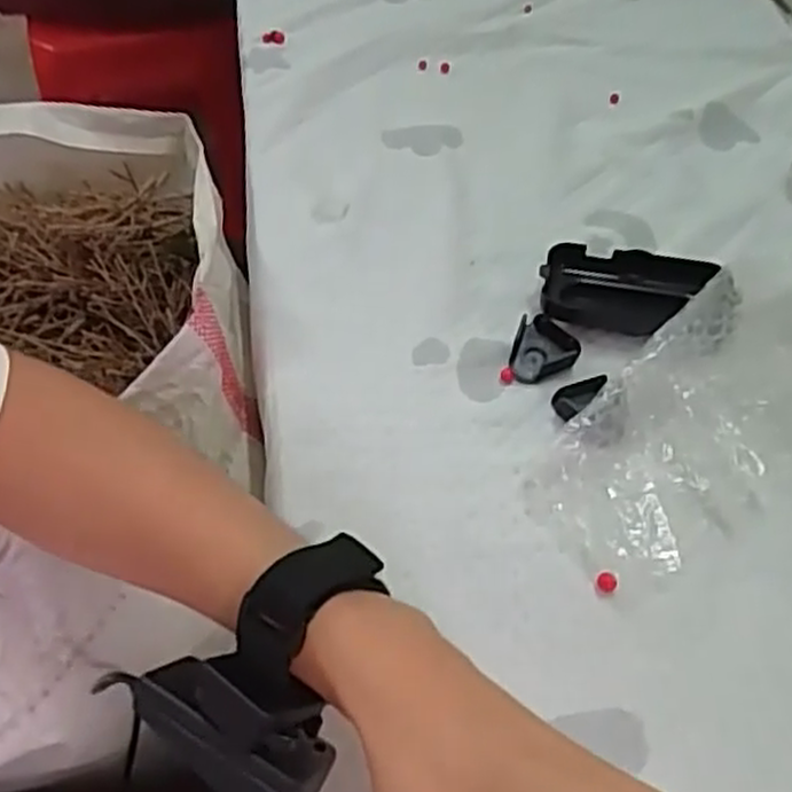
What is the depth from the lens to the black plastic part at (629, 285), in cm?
50.1
